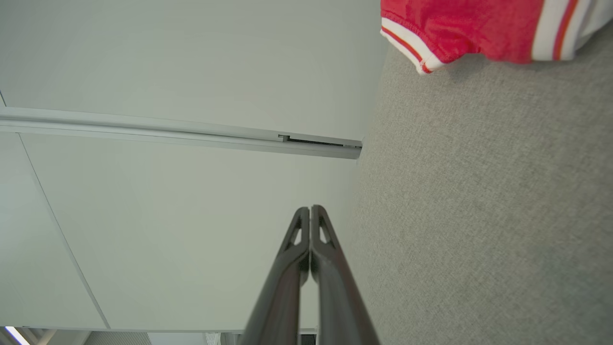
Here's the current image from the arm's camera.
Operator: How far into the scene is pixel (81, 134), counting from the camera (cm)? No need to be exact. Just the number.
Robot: 56
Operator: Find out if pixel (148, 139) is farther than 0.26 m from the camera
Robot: Yes.
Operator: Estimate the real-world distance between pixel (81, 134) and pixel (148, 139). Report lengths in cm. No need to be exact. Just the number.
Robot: 16
